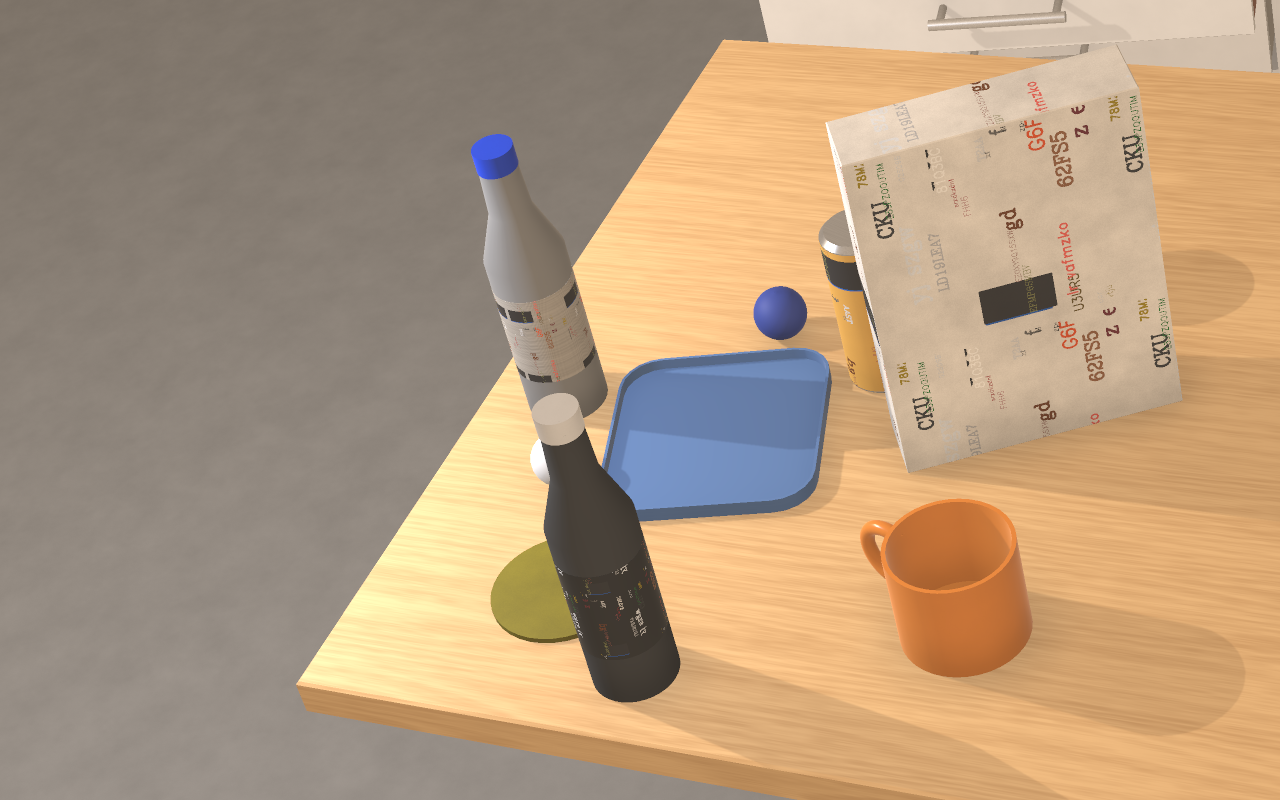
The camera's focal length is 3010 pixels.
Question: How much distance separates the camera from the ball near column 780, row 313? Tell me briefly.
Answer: The camera is 2.21 m from the ball near column 780, row 313.

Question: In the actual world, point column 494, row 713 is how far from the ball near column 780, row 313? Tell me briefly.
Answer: Approximately 0.40 m.

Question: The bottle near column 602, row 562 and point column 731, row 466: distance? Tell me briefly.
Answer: It's about 0.26 m.

